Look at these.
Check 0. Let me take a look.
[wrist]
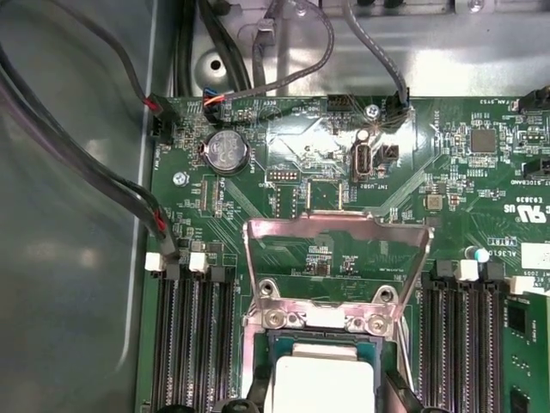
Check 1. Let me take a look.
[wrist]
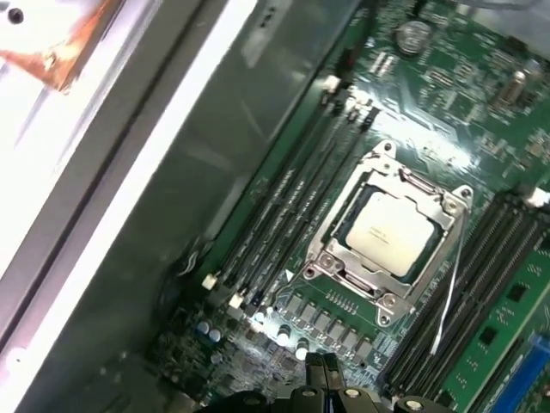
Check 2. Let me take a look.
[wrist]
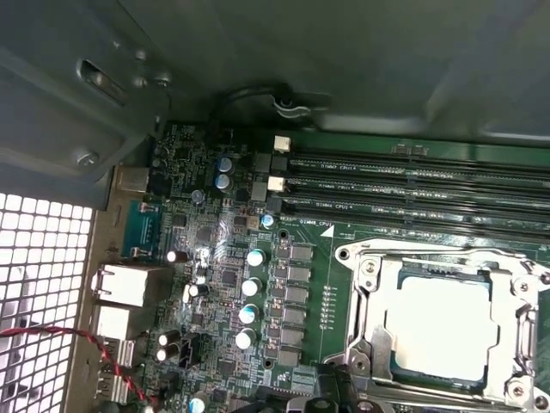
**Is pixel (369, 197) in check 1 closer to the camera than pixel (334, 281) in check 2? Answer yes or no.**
no

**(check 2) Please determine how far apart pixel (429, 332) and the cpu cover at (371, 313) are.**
2.7 cm

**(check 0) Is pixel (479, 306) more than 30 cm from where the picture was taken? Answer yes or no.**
no

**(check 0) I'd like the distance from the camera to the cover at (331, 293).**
16.0 cm

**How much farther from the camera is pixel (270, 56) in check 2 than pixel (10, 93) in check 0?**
3.9 cm

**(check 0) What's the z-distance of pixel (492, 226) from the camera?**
15.6 cm

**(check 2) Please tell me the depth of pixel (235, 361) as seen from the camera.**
17.6 cm

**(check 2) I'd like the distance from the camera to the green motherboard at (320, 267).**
17.5 cm

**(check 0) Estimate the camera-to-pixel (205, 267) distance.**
15.4 cm

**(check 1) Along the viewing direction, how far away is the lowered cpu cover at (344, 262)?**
21.4 cm

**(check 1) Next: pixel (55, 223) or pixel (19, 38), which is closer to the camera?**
pixel (55, 223)

